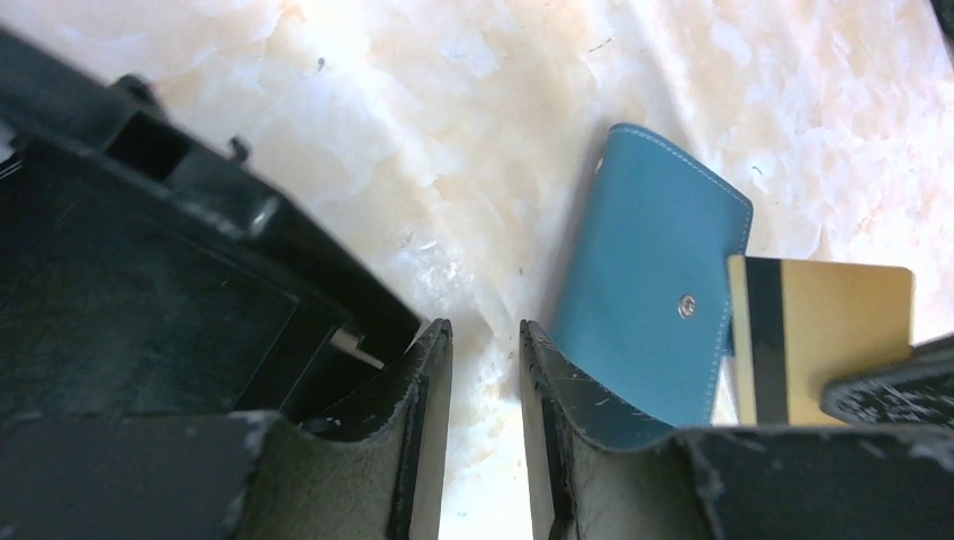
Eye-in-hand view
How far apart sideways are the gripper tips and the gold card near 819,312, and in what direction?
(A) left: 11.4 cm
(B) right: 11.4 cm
B
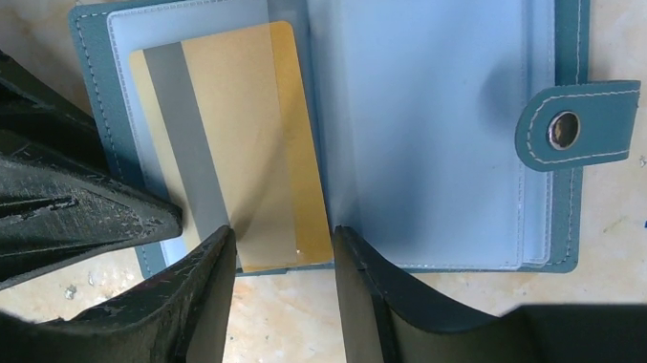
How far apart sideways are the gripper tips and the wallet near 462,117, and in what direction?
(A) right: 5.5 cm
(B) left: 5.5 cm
A
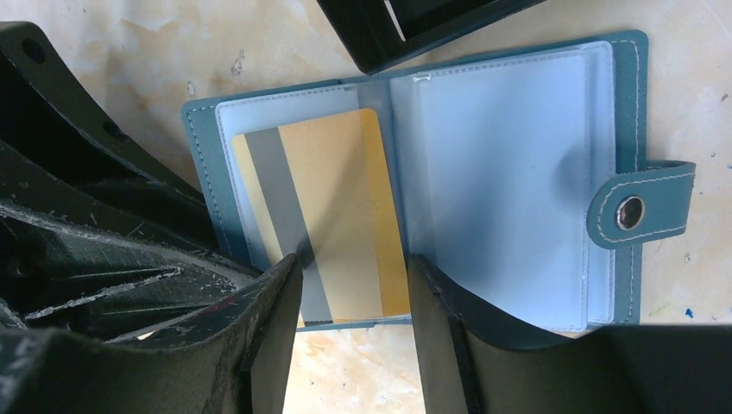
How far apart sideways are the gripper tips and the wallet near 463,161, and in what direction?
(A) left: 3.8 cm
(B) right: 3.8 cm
B
